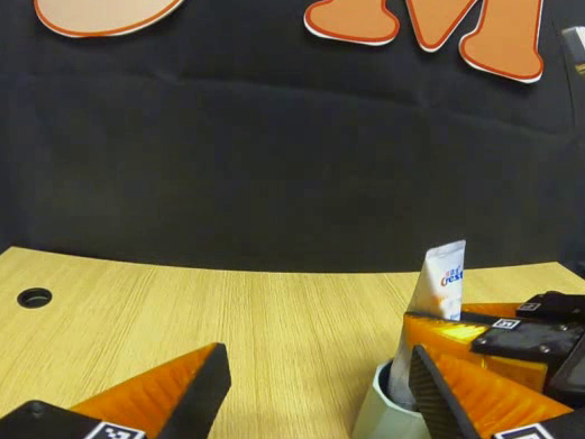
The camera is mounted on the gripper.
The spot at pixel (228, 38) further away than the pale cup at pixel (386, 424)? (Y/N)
Y

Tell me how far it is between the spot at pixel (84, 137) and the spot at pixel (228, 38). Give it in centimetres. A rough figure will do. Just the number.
25

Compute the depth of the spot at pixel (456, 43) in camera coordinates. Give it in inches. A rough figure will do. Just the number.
16

